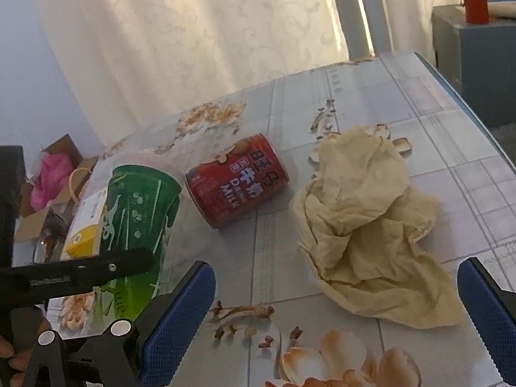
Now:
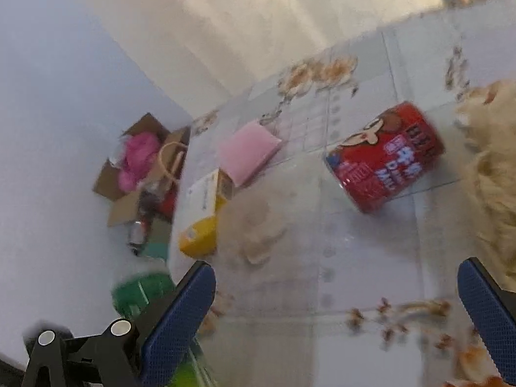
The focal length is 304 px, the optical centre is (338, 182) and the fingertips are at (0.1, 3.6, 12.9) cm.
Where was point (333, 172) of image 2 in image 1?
[188, 186]
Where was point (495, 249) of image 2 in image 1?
[311, 257]
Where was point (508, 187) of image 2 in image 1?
[332, 205]
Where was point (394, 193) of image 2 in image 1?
[238, 210]
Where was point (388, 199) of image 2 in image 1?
[234, 216]
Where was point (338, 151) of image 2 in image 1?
[196, 168]
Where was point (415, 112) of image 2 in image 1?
[264, 142]
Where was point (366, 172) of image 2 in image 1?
[212, 186]
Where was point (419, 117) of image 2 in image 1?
[265, 146]
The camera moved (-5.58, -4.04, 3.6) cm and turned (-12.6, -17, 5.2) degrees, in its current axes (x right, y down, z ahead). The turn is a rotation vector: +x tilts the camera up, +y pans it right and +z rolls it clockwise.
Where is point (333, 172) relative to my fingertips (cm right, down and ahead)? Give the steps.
Same point in image 1: (188, 186)
Lens distortion: too large to triangulate
Depth by eye ≈ 24.1 cm
Right of the camera = (x - centre x) · depth / focal length = (333 - 338) · 24.1 / 304 = -0.4 cm
Down from the camera = (y - centre y) · depth / focal length = (172 - 182) · 24.1 / 304 = -0.8 cm
Offset = (right, down, depth) - fingertips = (-0.4, -0.8, 24.1) - (0.1, 3.6, 12.9) = (-0.5, -4.4, 11.2) cm
Is that point where the fingertips would close? no
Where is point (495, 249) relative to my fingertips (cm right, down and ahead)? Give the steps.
Same point in image 1: (311, 257)
Lens distortion: too large to triangulate
Depth by eye ≈ 17.8 cm
Right of the camera ≈ 10.4 cm
Down from the camera ≈ 4.4 cm
Offset = (right, down, depth) - fingertips = (10.4, 4.4, 17.8) - (0.1, 3.6, 12.9) = (10.3, 0.8, 4.9) cm
Is that point where the fingertips would close? no
